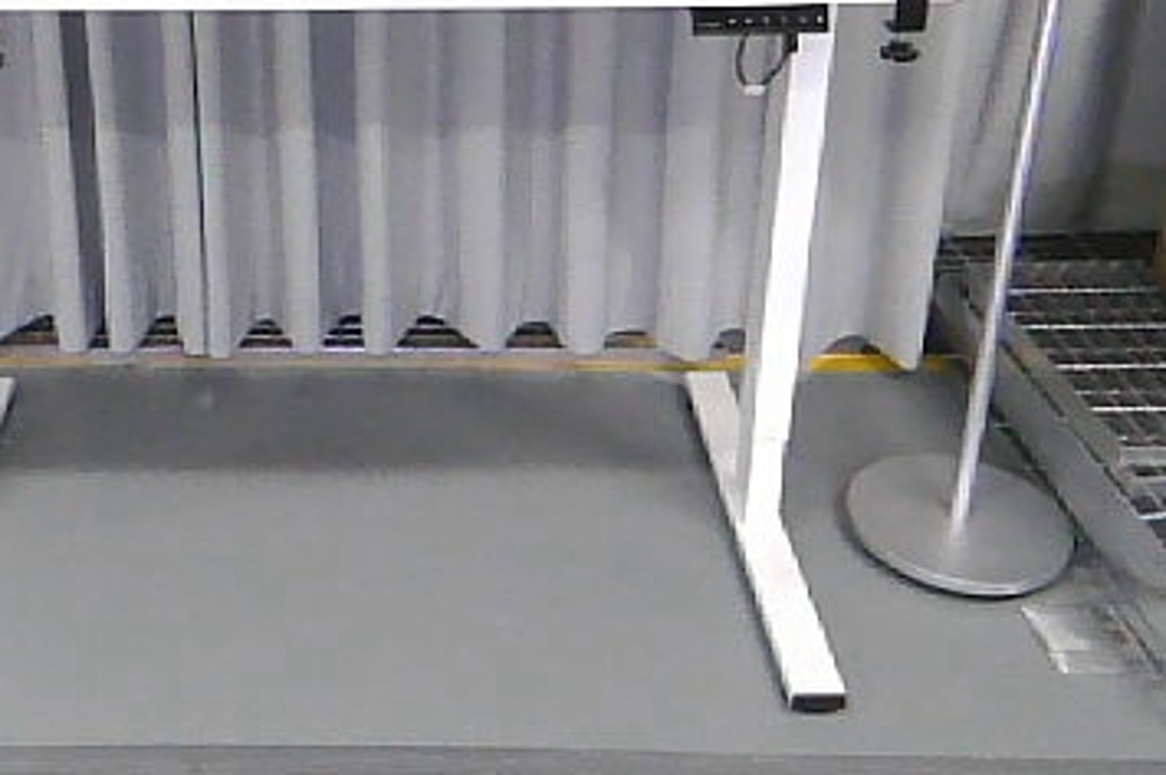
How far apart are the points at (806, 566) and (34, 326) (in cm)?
120.1
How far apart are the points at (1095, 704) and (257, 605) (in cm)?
98.9
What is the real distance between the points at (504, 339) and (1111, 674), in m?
0.94
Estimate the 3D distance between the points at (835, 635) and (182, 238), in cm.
105.9
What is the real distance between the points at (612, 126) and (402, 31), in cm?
33.2
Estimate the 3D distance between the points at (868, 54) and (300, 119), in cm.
80.9
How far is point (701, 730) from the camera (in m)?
1.80
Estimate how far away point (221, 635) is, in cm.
193.3
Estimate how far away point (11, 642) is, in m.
1.93
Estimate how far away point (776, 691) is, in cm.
185.4
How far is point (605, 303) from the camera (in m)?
2.41
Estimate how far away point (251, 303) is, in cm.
248.3
